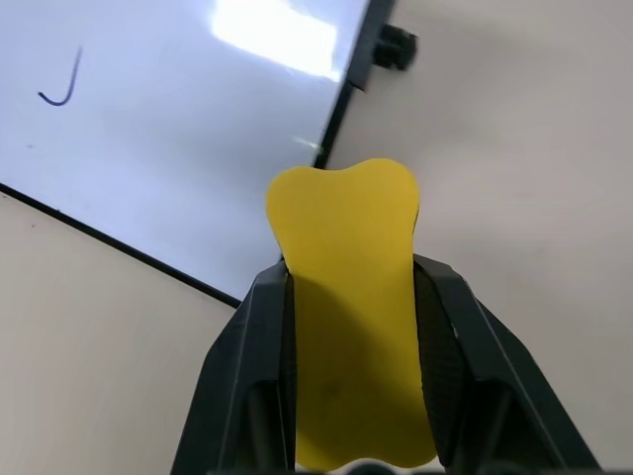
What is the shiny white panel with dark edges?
A whiteboard
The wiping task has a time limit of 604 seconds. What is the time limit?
The time limit is 604 seconds.
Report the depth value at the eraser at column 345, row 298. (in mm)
86mm
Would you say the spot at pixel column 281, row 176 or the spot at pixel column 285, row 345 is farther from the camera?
The spot at pixel column 281, row 176
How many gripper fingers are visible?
Two
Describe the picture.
A black gripper holds a yellow object with a wavy outline near a dark-edged whiteboard that has a small curved pen mark on it.
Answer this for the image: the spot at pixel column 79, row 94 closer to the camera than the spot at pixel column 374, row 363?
No
